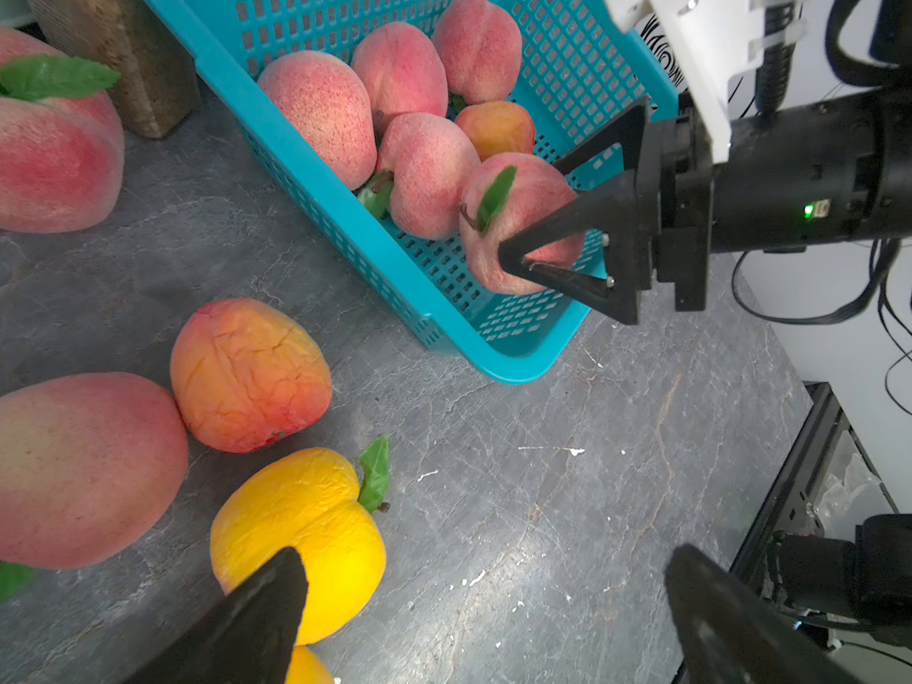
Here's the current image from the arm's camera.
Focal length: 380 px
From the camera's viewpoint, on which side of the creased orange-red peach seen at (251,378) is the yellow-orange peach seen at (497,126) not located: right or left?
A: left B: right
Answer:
A
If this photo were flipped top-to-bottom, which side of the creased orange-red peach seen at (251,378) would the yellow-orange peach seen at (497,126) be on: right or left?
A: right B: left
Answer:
A
